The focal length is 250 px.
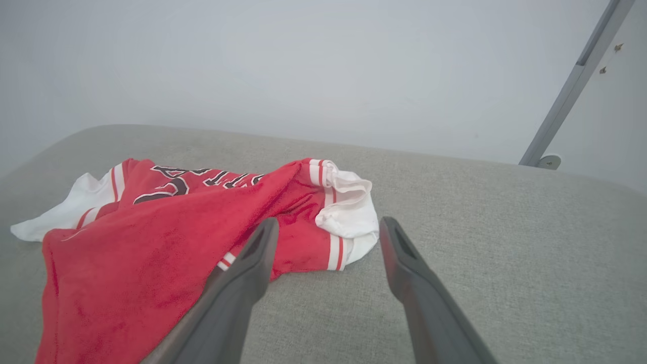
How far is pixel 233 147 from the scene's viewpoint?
1.382 feet

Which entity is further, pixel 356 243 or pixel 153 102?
pixel 153 102

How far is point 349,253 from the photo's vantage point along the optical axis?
0.780 feet

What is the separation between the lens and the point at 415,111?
0.506 m

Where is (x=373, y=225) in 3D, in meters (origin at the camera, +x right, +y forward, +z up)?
(0.050, 0.246, -0.043)

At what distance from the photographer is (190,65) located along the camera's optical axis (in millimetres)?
550

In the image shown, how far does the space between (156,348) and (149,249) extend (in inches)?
3.22

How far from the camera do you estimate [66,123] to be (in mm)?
777

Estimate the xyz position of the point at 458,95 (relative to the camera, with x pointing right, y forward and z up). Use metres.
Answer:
(0.256, 0.468, 0.161)

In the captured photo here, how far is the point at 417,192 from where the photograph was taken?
0.317 m

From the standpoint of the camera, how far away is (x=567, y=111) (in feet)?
1.531

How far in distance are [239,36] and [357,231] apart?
45.5 cm

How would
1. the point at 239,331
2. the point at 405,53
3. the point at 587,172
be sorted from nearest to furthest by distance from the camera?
the point at 239,331 < the point at 405,53 < the point at 587,172

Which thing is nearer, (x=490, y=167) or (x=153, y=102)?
(x=490, y=167)

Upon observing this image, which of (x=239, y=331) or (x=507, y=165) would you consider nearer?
(x=239, y=331)

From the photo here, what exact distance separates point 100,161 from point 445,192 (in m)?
0.559

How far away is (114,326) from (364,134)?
50.7cm

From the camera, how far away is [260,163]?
0.378m

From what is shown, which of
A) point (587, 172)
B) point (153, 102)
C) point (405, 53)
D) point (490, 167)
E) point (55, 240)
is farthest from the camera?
point (153, 102)

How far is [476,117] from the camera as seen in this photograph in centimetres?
48.5

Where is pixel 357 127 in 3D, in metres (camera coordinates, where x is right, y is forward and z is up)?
(0.077, 0.559, 0.121)

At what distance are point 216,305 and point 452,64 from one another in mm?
509

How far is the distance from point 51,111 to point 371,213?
1073mm
